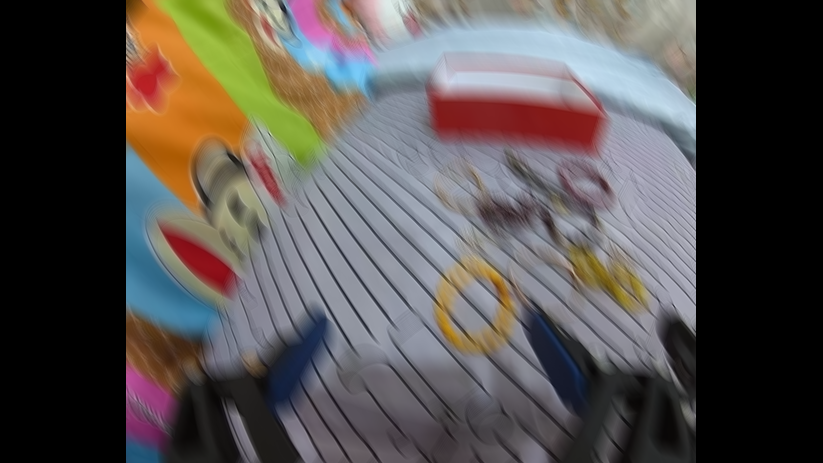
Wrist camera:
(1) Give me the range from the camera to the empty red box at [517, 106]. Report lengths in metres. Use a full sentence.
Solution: The camera sees the empty red box at [517, 106] at a depth of 0.248 m.
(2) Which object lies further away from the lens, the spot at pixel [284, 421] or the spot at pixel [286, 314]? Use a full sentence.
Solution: Depth comparison of the spot at pixel [284, 421] and the spot at pixel [286, 314]: the farther is the spot at pixel [286, 314].
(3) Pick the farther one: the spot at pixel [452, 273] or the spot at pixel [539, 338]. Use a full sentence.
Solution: Of the spot at pixel [452, 273] and the spot at pixel [539, 338], the one sitting further away is the spot at pixel [452, 273].
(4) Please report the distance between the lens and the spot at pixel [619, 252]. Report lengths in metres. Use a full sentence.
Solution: Seen from the camera, the spot at pixel [619, 252] lies at a depth of 0.171 m.
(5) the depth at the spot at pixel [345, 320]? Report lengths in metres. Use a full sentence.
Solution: Along the camera's viewing axis, the spot at pixel [345, 320] is 0.188 m out.
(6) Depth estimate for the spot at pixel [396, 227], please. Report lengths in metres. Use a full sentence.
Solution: From the viewpoint of this photo, the spot at pixel [396, 227] is 0.236 m away.
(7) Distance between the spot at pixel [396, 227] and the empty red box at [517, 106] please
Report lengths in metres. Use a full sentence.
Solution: The empty red box at [517, 106] lies at a distance from the spot at pixel [396, 227] of about 0.202 m.
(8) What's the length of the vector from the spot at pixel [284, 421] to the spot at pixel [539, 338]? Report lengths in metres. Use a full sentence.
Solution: Measured in 3D, the distance from the spot at pixel [284, 421] to the spot at pixel [539, 338] is 0.197 m.
